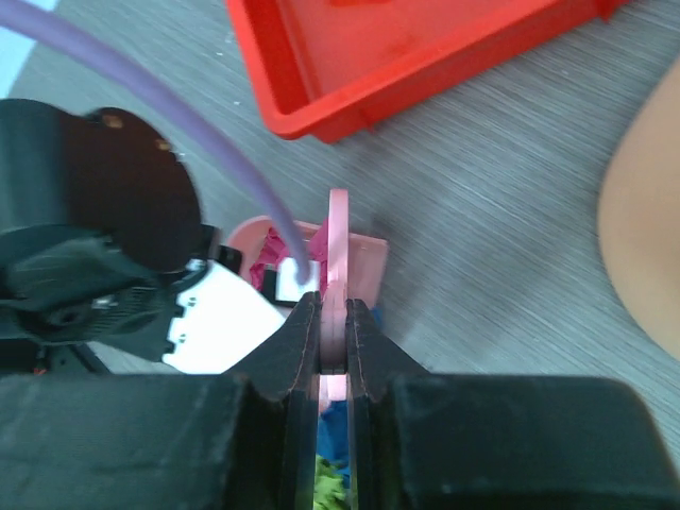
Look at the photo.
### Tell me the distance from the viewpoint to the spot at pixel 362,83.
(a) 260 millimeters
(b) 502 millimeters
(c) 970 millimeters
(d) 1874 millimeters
a

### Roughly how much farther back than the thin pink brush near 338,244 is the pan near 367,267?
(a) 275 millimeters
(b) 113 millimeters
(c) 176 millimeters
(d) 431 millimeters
b

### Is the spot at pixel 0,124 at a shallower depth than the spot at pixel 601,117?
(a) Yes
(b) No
a

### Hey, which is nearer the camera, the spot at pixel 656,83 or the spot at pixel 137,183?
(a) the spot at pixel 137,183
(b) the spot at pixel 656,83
a

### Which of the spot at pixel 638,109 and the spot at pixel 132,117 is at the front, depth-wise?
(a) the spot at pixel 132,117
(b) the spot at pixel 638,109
a

